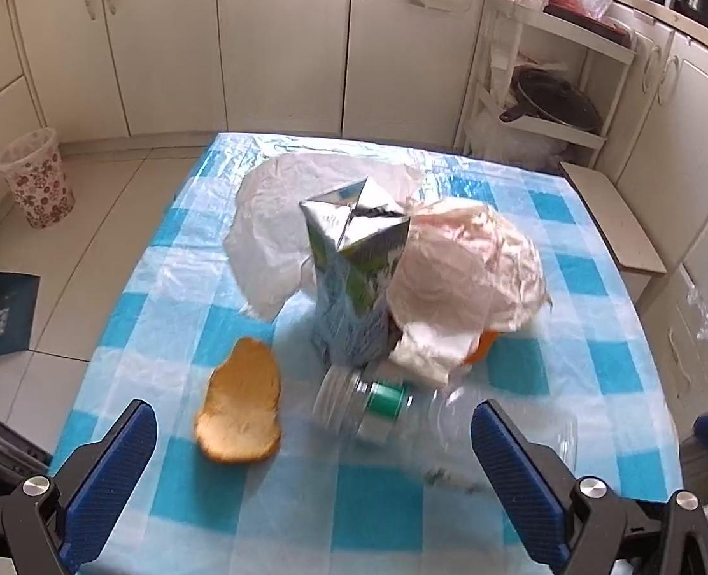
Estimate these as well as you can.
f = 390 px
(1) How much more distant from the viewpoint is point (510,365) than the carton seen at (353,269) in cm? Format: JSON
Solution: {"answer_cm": 10.3}
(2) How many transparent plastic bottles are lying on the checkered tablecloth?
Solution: One bottle.
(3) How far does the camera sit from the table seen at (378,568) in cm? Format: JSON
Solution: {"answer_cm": 18.4}
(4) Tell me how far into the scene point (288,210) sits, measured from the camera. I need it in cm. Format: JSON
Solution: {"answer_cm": 27.8}
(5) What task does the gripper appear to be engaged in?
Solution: Apparently clearing rubbish from a table.
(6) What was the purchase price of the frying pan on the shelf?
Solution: The photo cannot show its price.
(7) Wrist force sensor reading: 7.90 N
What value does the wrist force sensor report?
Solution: 7.90 N
